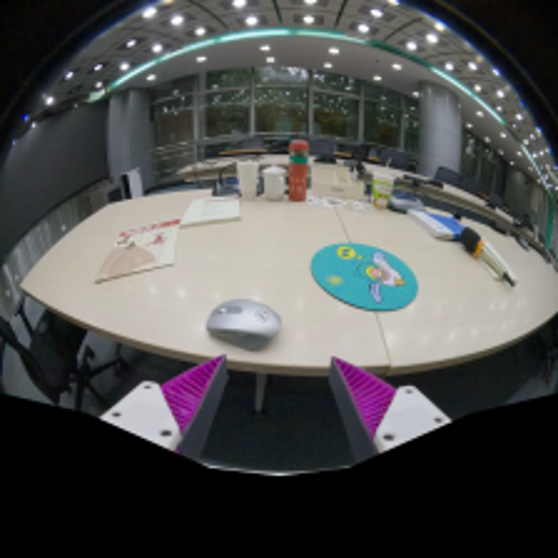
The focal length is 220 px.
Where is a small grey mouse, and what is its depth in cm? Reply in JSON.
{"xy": [247, 325], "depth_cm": 25.6}
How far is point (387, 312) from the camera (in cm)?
31.4
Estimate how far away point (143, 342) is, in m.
0.259
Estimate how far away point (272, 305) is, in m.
0.329
